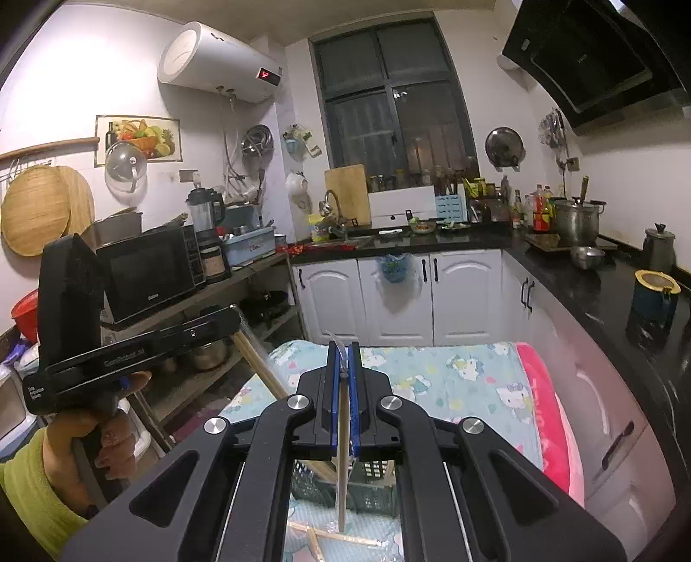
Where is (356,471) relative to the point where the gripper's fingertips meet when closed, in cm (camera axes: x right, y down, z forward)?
(1.8, 23.3, 18.4)

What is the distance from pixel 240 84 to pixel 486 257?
5.975ft

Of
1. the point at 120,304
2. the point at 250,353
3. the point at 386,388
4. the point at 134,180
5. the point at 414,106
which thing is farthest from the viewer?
the point at 414,106

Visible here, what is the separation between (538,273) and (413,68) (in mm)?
1890

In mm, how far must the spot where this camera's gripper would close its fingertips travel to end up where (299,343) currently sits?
773

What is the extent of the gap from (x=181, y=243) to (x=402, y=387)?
3.036 ft

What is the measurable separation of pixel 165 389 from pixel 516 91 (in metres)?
2.79

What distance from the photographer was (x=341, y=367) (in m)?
0.11

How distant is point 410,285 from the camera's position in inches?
57.18

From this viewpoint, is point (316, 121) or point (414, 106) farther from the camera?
point (316, 121)

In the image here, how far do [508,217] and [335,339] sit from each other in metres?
1.43

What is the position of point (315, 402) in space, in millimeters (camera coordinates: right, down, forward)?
(-9, 39, 82)

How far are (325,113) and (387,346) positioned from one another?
6.144ft

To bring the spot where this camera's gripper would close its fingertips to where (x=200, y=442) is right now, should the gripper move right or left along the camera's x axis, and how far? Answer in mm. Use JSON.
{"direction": "left", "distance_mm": 41}

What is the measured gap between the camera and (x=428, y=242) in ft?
4.54

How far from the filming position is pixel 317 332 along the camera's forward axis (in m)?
1.76

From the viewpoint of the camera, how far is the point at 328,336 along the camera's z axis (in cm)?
175.5

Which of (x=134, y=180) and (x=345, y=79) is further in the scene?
(x=345, y=79)

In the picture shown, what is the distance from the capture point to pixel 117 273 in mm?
641

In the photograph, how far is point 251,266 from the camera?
1316 millimetres

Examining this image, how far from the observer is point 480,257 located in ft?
4.17

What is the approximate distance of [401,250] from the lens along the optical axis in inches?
55.50

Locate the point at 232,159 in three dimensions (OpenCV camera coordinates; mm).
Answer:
(-772, -874, 1594)

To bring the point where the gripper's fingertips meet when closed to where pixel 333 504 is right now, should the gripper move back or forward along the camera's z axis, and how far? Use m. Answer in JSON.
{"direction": "forward", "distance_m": 0.185}

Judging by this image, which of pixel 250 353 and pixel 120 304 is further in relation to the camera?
pixel 120 304

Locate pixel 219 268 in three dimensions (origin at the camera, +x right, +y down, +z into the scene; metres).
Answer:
(-0.564, -0.073, 1.113)

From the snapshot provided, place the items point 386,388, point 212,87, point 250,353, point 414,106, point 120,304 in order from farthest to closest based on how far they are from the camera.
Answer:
point 414,106 → point 212,87 → point 120,304 → point 250,353 → point 386,388
